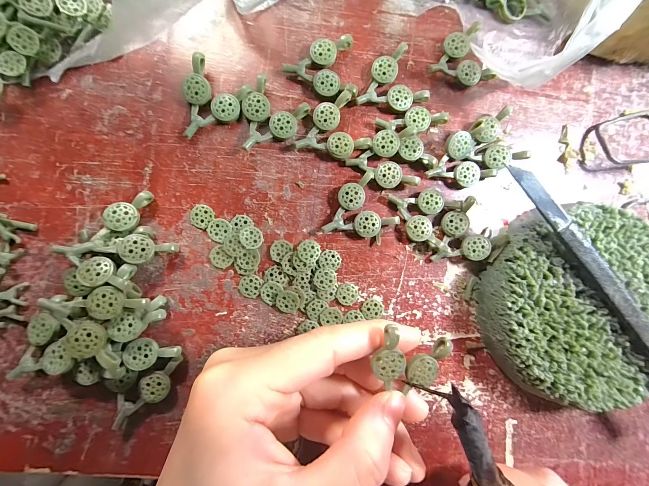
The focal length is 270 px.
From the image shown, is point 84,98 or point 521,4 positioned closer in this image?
point 84,98

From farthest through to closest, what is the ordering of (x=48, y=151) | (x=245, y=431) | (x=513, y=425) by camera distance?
(x=513, y=425)
(x=48, y=151)
(x=245, y=431)

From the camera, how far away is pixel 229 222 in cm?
14.0

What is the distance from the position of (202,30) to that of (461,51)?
14.0cm

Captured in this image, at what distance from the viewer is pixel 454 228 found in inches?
5.79

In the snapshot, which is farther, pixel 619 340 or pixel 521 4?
pixel 521 4

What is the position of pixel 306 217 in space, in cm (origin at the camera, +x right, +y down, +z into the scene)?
(-0.9, -1.3, 14.6)

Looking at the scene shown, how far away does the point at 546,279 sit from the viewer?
133mm

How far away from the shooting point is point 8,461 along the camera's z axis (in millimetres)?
127

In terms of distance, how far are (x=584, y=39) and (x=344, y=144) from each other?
0.109 meters

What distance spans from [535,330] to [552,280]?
26mm

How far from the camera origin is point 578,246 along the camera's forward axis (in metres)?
0.127

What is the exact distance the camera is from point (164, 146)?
13.9 centimetres

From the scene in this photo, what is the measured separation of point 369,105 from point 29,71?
0.165m

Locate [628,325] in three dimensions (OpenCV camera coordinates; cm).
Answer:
(14.4, 3.9, 13.0)

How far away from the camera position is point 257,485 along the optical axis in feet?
0.275

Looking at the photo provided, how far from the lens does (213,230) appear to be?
0.139m

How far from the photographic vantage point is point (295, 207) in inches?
5.72

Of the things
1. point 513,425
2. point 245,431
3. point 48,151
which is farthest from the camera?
point 513,425

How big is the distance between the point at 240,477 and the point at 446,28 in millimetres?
228

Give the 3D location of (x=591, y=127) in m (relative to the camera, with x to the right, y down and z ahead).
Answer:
(0.158, -0.069, 0.162)

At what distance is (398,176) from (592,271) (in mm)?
100
